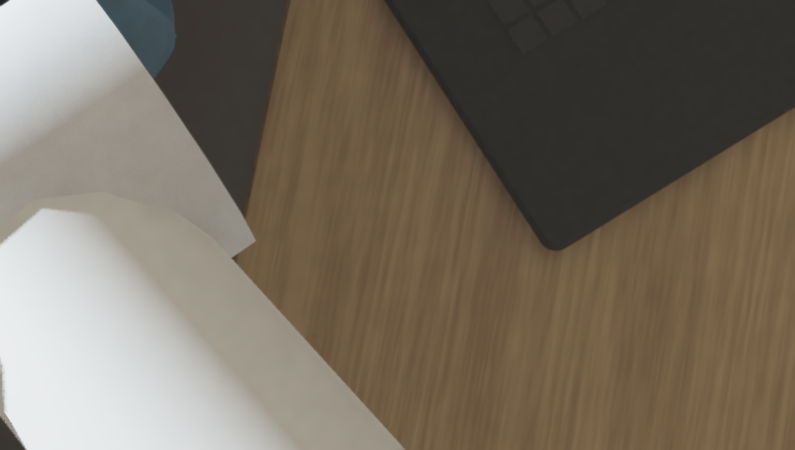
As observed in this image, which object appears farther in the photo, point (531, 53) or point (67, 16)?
point (531, 53)

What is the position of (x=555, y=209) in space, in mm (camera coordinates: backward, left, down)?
(-961, -83, -8)

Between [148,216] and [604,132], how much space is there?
0.60m

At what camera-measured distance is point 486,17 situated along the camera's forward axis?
38.65 inches

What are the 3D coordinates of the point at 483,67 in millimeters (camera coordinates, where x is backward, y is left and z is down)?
(-976, -46, -84)

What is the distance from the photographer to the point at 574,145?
968mm

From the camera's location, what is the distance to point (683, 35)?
38.59 inches

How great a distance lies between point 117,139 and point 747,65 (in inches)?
25.08

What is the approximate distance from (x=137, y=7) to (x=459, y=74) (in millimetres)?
455

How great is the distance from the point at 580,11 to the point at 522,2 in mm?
32

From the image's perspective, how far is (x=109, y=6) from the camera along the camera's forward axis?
1.748 feet

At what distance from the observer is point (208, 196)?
1.331 feet

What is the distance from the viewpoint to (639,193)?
3.159 feet

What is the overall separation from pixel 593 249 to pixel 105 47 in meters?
0.60

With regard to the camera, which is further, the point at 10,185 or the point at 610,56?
the point at 610,56

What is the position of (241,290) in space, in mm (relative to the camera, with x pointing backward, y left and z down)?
(-388, 33, 14)

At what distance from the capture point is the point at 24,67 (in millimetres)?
399

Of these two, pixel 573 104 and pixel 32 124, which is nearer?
pixel 32 124

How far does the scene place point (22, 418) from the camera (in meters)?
0.38

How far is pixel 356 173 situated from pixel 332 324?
0.08 m

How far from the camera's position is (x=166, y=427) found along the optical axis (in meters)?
0.36
